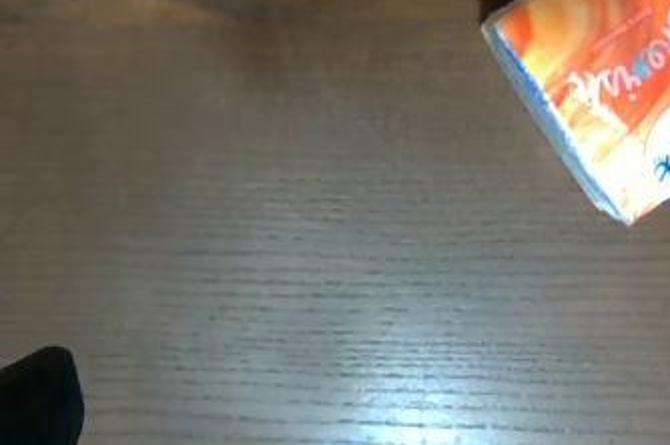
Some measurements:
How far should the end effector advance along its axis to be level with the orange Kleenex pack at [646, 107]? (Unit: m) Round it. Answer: 0.10
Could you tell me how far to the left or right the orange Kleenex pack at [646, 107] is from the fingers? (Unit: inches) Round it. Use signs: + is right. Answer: 3
